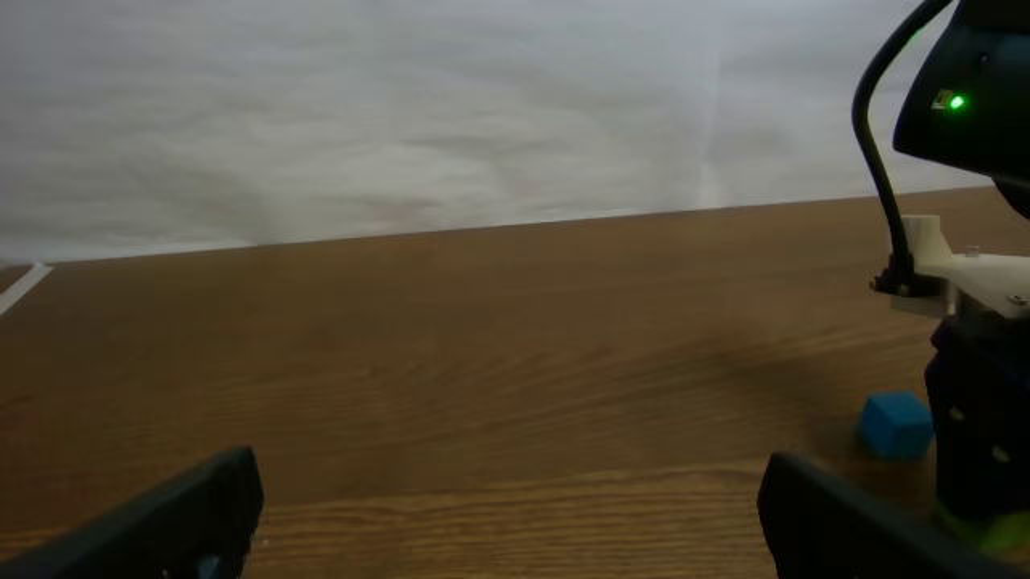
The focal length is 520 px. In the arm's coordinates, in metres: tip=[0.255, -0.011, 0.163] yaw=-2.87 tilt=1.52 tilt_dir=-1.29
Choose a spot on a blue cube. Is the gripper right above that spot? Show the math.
Blue cube: at (895, 412)
Spot straight below the gripper: below the picture
Gap right in the picture ~ 0.207 m
Gap up in the picture ~ 0.175 m
Picture right, in the arm's axes = (cos(yaw), sin(yaw)) = (cos(-2.87), sin(-2.87)) = (-0.963, -0.268)
Picture up, in the arm's axes = (-sin(yaw), cos(yaw)) = (0.268, -0.963)
Move = gap right * picture right + gap up * picture up = 0.207 * (-0.963, -0.268) + 0.175 * (0.268, -0.963) = (-0.152, -0.224) m
Target = tip + move = (0.255, -0.011) + (-0.152, -0.224) = (0.103, -0.235) m
Length of the move = sqrt((-0.152)**2 + (-0.224)**2) = 0.271 m
Lined up (within 0.02 m)? 0.271 >= 0.02, so no
